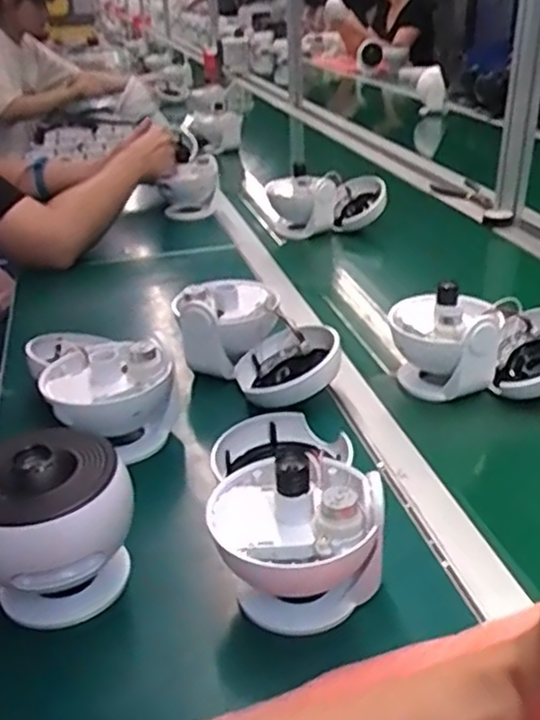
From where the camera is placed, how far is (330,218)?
1.218 m

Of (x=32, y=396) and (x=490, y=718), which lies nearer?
(x=490, y=718)

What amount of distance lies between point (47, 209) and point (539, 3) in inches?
31.90

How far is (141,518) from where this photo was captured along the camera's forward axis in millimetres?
589

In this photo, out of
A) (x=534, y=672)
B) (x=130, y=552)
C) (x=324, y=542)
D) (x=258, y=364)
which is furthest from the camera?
(x=258, y=364)

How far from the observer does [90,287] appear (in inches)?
43.85

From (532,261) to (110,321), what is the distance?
727 mm

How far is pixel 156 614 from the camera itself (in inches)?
19.96

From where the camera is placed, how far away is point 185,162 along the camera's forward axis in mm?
1322

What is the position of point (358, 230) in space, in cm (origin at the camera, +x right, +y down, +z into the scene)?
(15.3, -22.1, 121.2)

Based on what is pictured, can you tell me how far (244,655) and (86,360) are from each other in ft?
1.048

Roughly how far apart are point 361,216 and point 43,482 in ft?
2.815

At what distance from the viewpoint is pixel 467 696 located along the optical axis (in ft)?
0.897

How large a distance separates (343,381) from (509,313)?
0.203 metres

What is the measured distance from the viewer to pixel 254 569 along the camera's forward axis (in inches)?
17.38

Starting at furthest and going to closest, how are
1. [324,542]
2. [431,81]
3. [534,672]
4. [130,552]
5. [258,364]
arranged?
[431,81] > [258,364] > [130,552] > [324,542] > [534,672]

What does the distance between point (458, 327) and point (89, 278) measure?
0.637 meters

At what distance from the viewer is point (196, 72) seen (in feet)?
8.841

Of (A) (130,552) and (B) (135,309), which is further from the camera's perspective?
(B) (135,309)

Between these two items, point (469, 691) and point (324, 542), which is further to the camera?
point (324, 542)

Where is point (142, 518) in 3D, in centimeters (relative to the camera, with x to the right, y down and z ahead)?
(-10.7, 13.3, 59.2)

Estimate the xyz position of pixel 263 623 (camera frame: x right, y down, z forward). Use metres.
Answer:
(-0.005, 0.190, 0.496)

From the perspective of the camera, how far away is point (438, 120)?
224.1 centimetres
